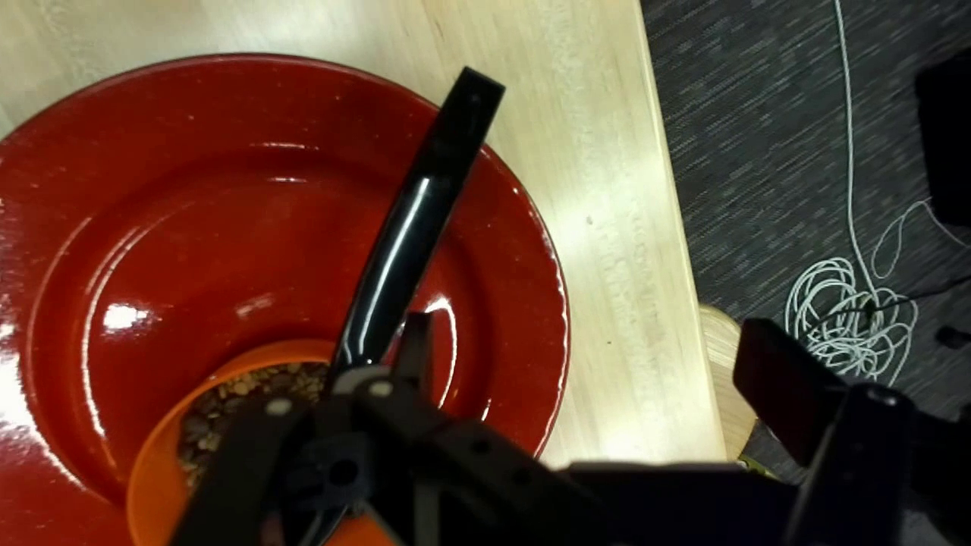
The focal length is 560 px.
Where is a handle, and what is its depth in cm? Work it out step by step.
Position in the image: (416, 221)
Edge pixels: (349, 368), (482, 75)
Apparent size = √((482 − 349)² + (368 − 75)²) = 322 px
Real size ≈ 11.0 cm
Distance = focal length × real size ÷ apparent size = 560 × 11.0 ÷ 322 = 19.1 cm
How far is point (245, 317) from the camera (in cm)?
24.4
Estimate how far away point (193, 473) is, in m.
0.237
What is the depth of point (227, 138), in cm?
21.0
